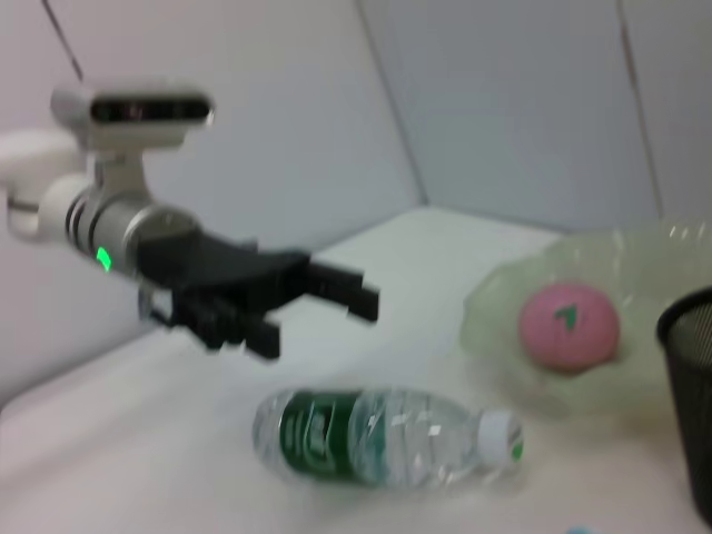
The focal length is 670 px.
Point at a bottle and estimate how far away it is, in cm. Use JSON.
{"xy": [385, 434], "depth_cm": 40.7}
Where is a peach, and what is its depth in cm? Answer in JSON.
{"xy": [567, 322], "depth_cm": 45.3}
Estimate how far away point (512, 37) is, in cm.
63.8
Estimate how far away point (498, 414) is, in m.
0.388
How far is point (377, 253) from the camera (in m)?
0.836
